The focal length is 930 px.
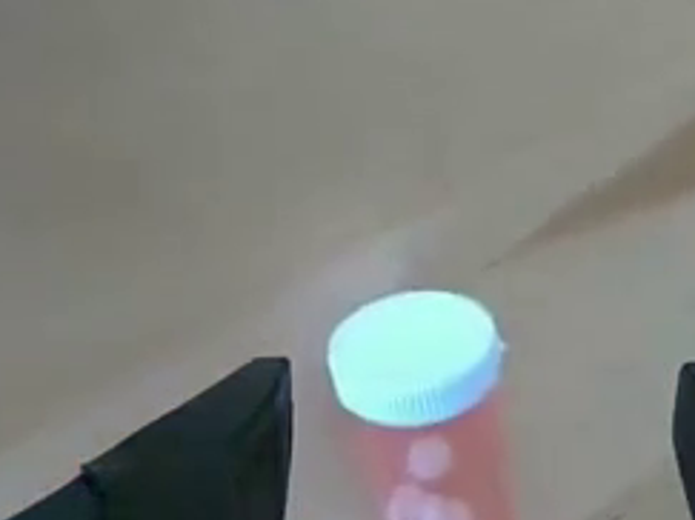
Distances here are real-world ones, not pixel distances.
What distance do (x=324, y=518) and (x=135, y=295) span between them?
0.207 feet

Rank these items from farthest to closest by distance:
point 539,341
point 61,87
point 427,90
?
point 539,341 → point 427,90 → point 61,87

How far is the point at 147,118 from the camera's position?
5.50 inches

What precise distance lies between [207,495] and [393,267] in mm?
97

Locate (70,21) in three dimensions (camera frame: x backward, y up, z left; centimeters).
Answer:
(-13.1, 3.3, 3.8)

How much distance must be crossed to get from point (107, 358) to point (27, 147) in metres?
0.037

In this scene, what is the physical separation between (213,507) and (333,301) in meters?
0.092

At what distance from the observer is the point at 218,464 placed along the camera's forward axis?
0.077 meters

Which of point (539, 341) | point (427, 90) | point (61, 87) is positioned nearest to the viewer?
point (61, 87)

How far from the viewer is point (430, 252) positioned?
0.168 metres

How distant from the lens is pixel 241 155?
14.8cm

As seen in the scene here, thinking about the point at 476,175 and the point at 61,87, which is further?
the point at 476,175

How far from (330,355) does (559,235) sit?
50mm

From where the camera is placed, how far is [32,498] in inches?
6.24

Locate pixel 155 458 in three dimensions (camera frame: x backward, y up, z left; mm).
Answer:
(-79, -16, 16)

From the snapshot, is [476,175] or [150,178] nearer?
[150,178]

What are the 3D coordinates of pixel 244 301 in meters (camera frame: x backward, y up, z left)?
(-0.158, -0.007, 0.017)

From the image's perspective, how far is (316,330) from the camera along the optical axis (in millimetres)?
166

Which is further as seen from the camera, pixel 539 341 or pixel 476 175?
pixel 539 341

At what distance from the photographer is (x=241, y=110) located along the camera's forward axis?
145mm

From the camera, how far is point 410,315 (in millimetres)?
159

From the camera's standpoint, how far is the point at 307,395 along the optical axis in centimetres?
17.1

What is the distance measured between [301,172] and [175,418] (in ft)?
0.235
